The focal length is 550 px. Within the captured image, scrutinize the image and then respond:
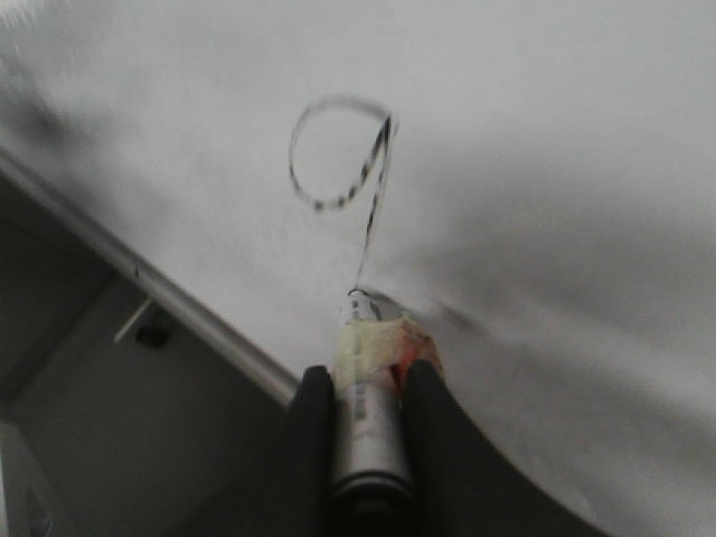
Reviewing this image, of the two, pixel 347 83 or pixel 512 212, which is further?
pixel 347 83

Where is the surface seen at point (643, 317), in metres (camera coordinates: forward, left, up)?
(0.152, -0.078, -0.017)

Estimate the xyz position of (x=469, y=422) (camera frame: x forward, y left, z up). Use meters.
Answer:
(0.086, -0.017, -0.026)

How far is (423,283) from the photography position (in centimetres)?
18.9

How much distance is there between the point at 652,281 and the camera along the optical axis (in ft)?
0.488

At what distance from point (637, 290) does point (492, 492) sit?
0.104 meters

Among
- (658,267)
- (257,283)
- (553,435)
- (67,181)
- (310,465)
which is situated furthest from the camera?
(67,181)

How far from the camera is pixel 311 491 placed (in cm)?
7.0

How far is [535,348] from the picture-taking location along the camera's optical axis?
17.1 cm

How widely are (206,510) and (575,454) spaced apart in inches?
5.49

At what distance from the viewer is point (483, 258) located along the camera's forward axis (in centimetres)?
17.4

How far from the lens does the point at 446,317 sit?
187 mm

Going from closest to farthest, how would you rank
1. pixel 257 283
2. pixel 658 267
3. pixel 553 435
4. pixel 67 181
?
pixel 658 267 → pixel 553 435 → pixel 257 283 → pixel 67 181

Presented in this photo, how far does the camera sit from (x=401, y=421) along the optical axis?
90 mm

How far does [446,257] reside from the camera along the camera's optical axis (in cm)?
18.1

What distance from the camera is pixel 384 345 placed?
0.426ft

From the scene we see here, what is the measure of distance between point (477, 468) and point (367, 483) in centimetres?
1.7

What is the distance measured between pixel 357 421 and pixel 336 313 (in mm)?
130

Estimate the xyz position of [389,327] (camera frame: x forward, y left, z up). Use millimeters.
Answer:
(139, -7, -18)

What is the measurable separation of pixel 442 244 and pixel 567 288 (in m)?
0.041

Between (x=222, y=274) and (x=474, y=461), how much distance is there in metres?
0.209

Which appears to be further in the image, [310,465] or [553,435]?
[553,435]
